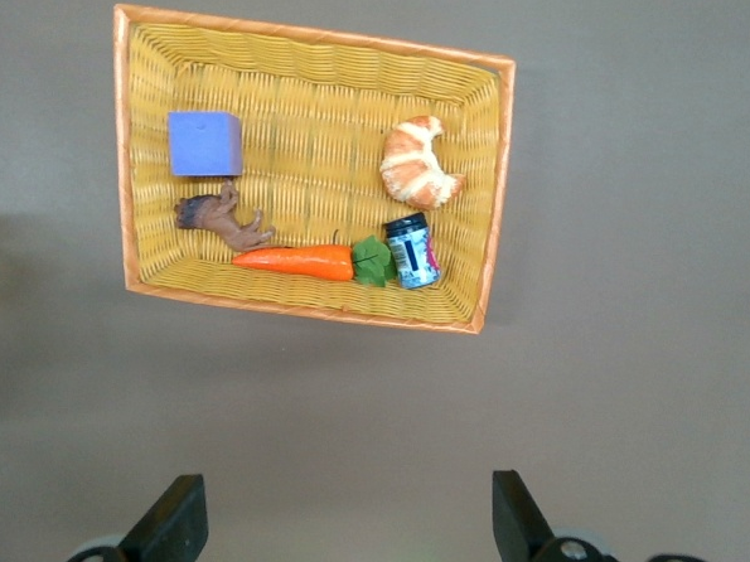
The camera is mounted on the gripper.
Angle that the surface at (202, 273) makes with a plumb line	29°
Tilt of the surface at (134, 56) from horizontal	68°
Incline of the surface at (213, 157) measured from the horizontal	6°
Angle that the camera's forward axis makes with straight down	9°
